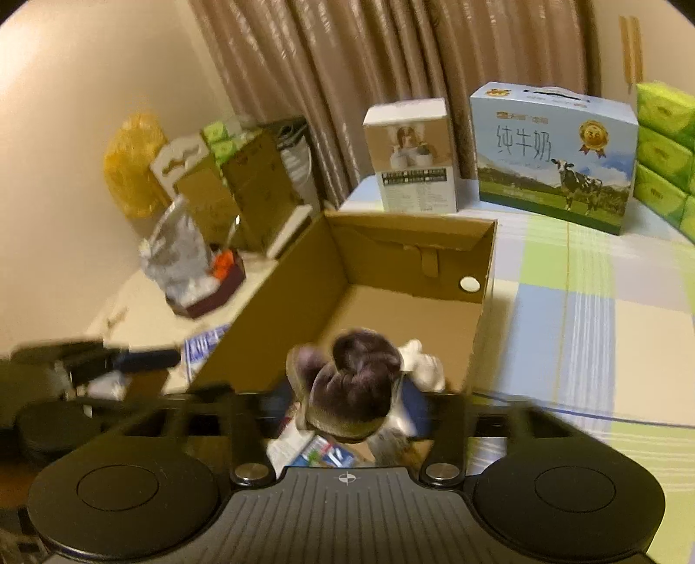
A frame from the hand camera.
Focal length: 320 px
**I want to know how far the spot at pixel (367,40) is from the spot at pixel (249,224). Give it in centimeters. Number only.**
93.3

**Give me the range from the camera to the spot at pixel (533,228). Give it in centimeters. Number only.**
46.2

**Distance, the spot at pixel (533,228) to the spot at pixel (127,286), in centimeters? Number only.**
163.6

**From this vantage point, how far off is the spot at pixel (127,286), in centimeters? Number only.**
133.6

